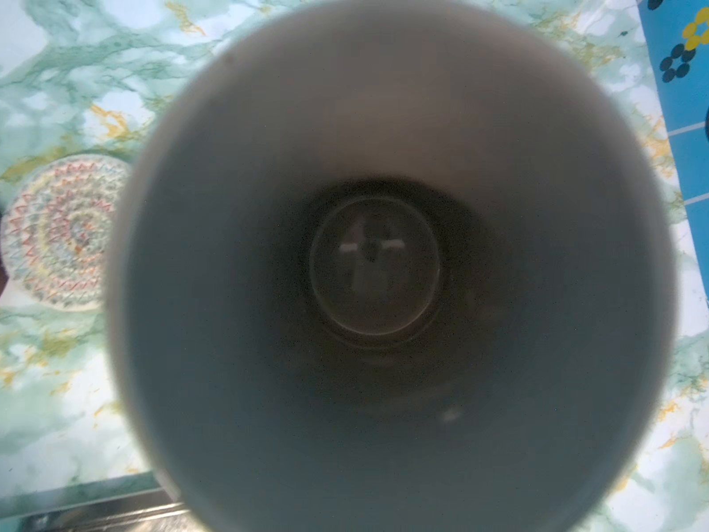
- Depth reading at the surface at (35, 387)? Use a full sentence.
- Seen from the camera, the surface at (35, 387) lies at a depth of 22.1 cm.
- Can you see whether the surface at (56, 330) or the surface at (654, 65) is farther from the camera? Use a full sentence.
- In terms of distance to the camera, between the surface at (56, 330) and the surface at (654, 65) the larger belongs to the surface at (654, 65).
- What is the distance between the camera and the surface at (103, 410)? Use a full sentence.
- The surface at (103, 410) appears at a camera distance of 22.0 cm.
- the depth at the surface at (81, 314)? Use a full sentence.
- The camera's distance to the surface at (81, 314) comes out to 22.7 cm.
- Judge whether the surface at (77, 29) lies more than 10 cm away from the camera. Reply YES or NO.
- YES
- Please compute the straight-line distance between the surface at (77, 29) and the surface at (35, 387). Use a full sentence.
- The vector from the surface at (77, 29) to the surface at (35, 387) has a length of 25.5 cm.
